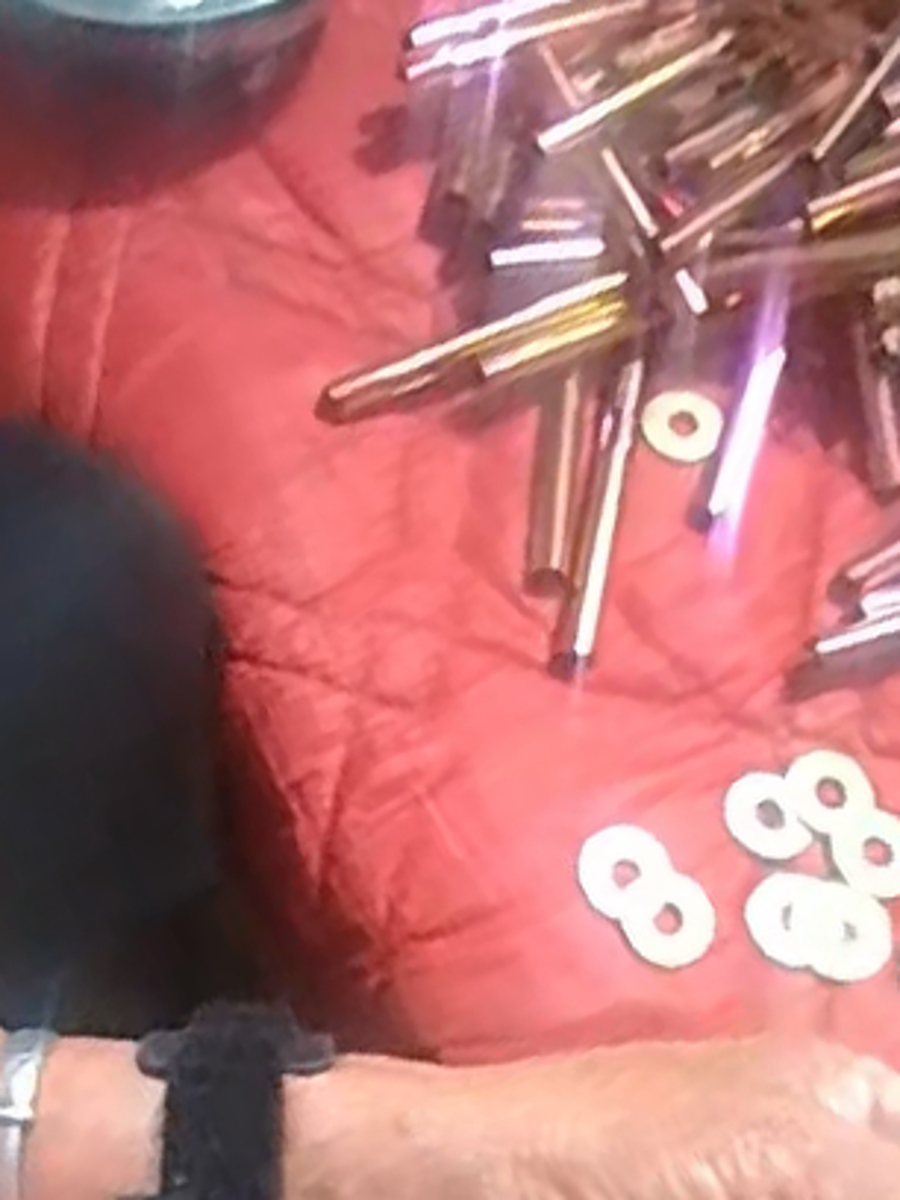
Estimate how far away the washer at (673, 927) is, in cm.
38.7
